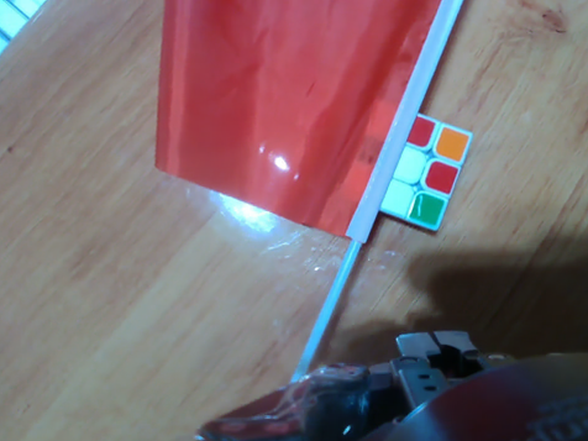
I'd like the distance from the camera to the spot at pixel (348,159). A rough figure will do. 30 cm
Measure the straight-line distance from the spot at pixel (19,227) to the spot at pixel (410,320). A rough figure will do. 25 cm
Give me the direct distance from the spot at pixel (62,224) to the spot at pixel (477,174). A rough figure will do. 26 cm
depth from camera for the spot at pixel (477,174)
A rough figure will do. 34 cm
What's the depth to the spot at pixel (62,224)? A rough figure will do. 36 cm
What depth would a depth sensor at the camera report for the spot at pixel (410,320)? A rough figure will do. 35 cm
